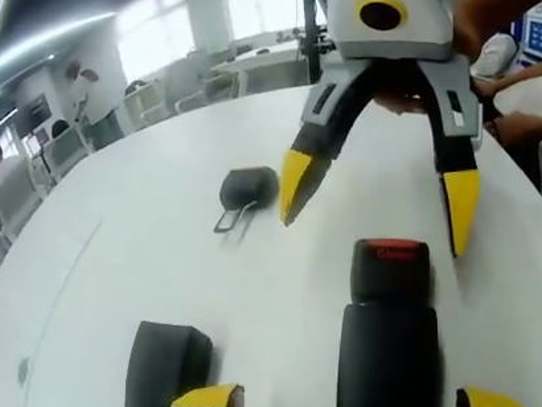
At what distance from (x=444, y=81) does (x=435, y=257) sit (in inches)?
4.93

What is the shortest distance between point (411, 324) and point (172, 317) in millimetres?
173

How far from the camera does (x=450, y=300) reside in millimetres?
143

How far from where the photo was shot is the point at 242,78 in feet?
6.560

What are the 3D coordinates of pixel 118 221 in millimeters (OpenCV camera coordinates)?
(-221, 13, 361)

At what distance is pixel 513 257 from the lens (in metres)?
0.149

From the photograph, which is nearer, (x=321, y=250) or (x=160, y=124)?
(x=321, y=250)

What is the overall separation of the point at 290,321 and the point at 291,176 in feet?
0.307

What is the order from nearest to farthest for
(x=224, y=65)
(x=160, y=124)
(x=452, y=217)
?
(x=452, y=217) → (x=160, y=124) → (x=224, y=65)

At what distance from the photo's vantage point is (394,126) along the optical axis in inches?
14.29

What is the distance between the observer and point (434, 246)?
7.12 inches

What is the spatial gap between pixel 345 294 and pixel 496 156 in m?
0.266

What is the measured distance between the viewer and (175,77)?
7.907 ft

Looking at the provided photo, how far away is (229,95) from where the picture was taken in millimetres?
2457

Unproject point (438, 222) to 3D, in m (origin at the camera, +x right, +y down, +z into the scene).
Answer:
(0.134, 0.012, 0.198)

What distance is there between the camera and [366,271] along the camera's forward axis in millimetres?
154

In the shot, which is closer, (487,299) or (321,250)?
(487,299)

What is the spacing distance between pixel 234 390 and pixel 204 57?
2890mm

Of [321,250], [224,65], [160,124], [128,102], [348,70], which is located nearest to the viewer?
[348,70]

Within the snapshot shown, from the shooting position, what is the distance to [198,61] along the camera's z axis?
8.022ft

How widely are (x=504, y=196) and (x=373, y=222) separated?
140 millimetres

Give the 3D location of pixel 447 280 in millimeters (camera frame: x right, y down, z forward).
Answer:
(117, 49, 155)

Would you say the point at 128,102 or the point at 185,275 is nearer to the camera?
the point at 185,275
